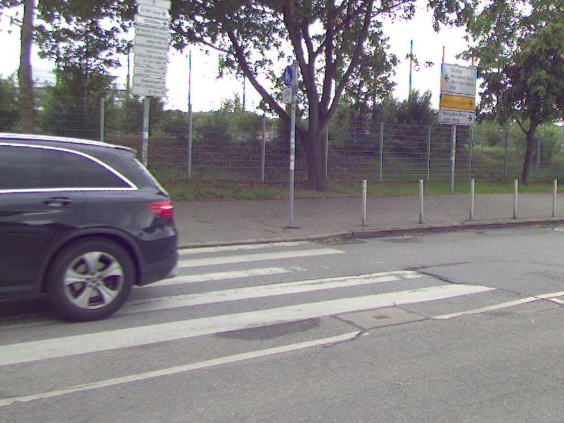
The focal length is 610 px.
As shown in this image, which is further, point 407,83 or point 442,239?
point 407,83

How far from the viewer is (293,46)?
17757 millimetres

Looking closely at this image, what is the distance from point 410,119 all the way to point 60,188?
21.3 metres

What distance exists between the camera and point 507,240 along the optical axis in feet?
35.8

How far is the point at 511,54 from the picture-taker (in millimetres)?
24234

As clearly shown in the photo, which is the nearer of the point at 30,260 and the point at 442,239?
the point at 30,260

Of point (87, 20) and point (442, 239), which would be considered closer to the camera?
point (442, 239)

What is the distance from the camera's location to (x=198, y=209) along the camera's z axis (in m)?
6.32

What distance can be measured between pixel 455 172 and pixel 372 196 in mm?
9355

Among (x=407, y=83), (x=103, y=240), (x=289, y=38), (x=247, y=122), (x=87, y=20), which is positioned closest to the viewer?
(x=103, y=240)

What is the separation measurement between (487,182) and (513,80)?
492cm

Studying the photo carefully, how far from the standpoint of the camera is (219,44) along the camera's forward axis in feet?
64.2

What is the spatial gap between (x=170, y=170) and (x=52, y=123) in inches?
526

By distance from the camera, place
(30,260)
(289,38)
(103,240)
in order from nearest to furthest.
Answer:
(30,260) < (103,240) < (289,38)

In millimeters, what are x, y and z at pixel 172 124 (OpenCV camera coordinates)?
(-3639, -2838, 20755)

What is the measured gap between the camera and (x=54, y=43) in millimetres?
18472

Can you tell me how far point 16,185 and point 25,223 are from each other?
328mm

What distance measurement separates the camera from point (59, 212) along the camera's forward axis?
18.4ft

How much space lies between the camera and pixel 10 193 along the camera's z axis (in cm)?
552

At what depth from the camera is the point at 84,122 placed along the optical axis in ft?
59.5

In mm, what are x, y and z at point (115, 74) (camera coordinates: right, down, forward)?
(-6257, -5008, 23433)

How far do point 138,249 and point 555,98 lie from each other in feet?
73.9

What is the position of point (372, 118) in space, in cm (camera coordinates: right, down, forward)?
(370, -367, 2449)
